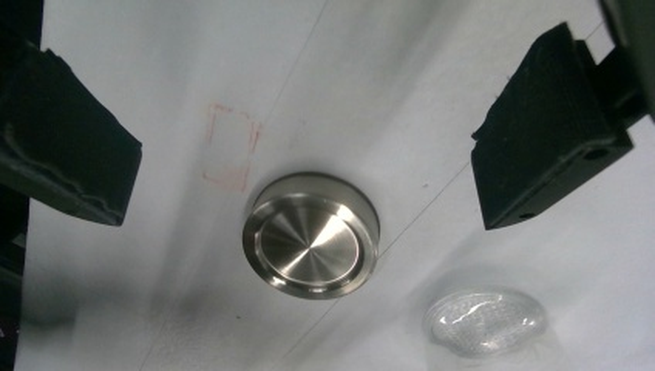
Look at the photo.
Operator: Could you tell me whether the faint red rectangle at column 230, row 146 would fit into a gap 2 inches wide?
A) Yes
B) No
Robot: A) Yes
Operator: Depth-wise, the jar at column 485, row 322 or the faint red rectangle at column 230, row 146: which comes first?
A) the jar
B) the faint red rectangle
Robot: B) the faint red rectangle
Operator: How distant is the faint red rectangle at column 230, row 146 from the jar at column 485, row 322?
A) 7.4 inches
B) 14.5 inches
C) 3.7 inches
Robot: A) 7.4 inches
